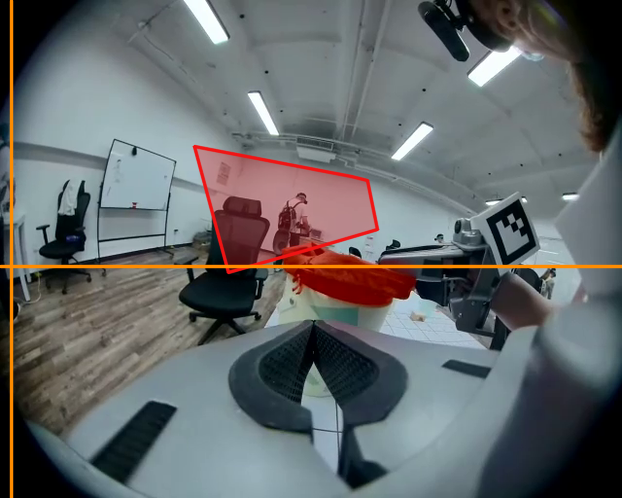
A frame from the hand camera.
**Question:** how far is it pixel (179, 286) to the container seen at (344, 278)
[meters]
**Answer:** 2.20 m

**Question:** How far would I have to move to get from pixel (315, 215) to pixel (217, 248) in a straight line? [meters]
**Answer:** 3.15 m

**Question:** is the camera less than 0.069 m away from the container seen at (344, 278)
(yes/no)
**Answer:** no

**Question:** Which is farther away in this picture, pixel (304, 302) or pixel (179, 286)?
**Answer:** pixel (179, 286)

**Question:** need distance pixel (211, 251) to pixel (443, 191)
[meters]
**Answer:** 5.74 m

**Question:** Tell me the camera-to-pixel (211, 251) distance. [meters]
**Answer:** 1.12 m

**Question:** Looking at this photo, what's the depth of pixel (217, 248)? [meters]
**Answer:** 1.13 m

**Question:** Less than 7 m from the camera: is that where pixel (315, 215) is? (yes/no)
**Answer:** yes

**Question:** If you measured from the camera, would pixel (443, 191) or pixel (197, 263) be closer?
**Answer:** pixel (197, 263)

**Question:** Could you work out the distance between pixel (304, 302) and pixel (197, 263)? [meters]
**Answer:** 2.95 m

